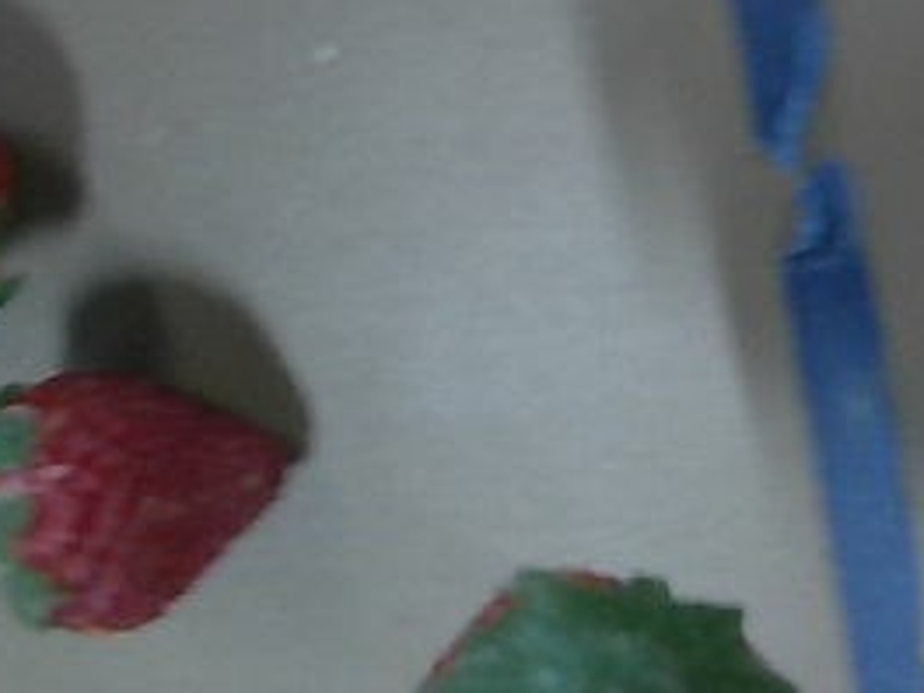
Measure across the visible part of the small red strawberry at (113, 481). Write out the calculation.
Real size ≈ 3.0 cm
Opposite edges: (54, 624), (155, 382)
Apparent size = √((155 - 54)² + (624 - 382)²) = 262 px
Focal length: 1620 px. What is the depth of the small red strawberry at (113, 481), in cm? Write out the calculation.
Distance = focal length × real size / apparent size = 1620 × 3.0 / 262 = 18.5 cm
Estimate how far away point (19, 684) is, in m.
0.235
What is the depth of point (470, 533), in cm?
20.2
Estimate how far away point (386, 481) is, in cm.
20.3
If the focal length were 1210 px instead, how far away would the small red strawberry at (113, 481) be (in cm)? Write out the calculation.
Distance = focal length × real size / apparent size = 1210 × 3.0 / 262 = 13.9 cm
